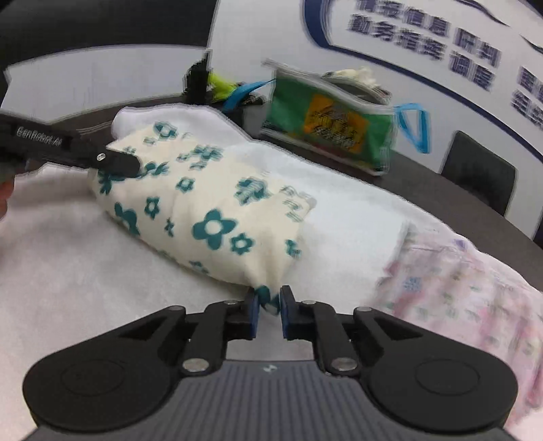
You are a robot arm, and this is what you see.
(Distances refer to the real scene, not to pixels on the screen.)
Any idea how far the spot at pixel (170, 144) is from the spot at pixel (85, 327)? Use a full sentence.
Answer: distance from the spot at pixel (170, 144) to the spot at pixel (85, 327) is roughly 0.17 m
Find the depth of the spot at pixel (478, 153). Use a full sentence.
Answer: In camera coordinates, the spot at pixel (478, 153) has a depth of 1.01 m.
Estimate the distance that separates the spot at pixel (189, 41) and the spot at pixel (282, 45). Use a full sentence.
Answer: Measured point to point, the spot at pixel (189, 41) and the spot at pixel (282, 45) are 0.95 m apart.
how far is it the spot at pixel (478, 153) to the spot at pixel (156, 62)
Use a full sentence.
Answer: The direct distance between the spot at pixel (478, 153) and the spot at pixel (156, 62) works out to 2.37 m.
